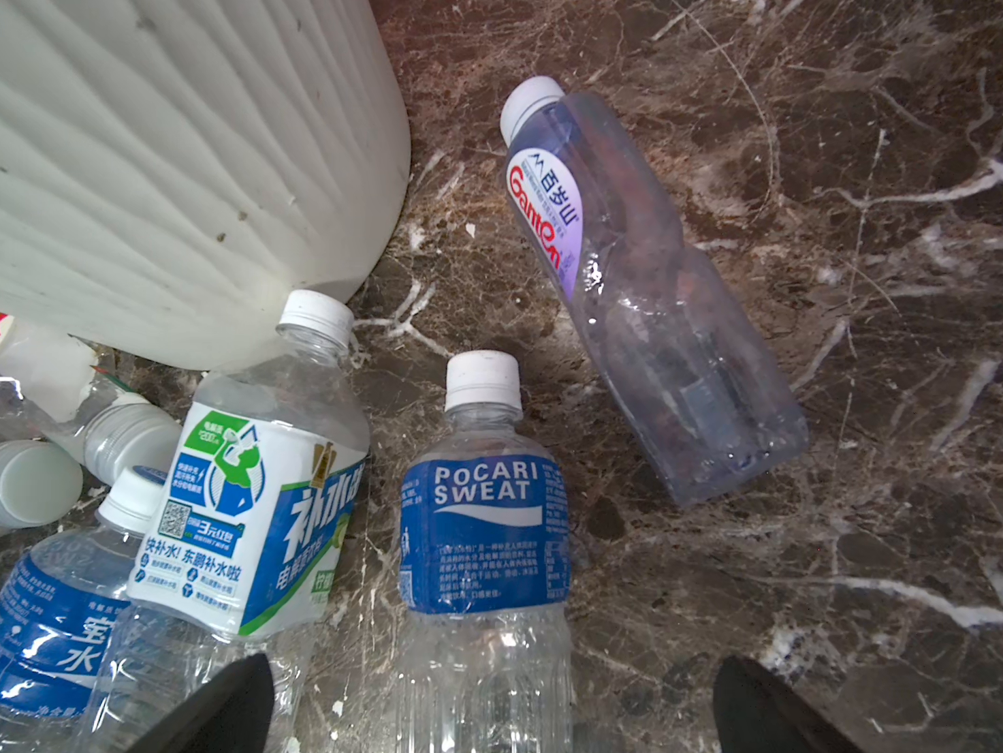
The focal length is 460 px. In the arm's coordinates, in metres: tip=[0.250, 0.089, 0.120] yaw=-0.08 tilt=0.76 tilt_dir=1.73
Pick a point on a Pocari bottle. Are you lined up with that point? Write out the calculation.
Pocari bottle: pixel (483, 666)
Going straight down, the gripper lands at: (521, 639)
Offset right in the image ≈ -0.011 m
Offset up in the image ≈ -0.007 m
Image right, in the arm's axes = (cos(yaw), sin(yaw)) = (cos(-0.08), sin(-0.08)) = (0.997, -0.080)
Image up, in the arm's axes = (-sin(yaw), cos(yaw)) = (0.080, 0.997)
Move = offset right × image right + offset up × image up = -0.011 × (0.997, -0.080) + (-0.007) × (0.080, 0.997) = (-0.012, -0.006) m
Goal = tip + move = (0.250, 0.089) + (-0.012, -0.006) = (0.238, 0.083) m
Length of the move = √((-0.012)² + (-0.006)²) = 0.013 m
Lined up (within 0.02 m)? 0.013 < 0.02, so yes
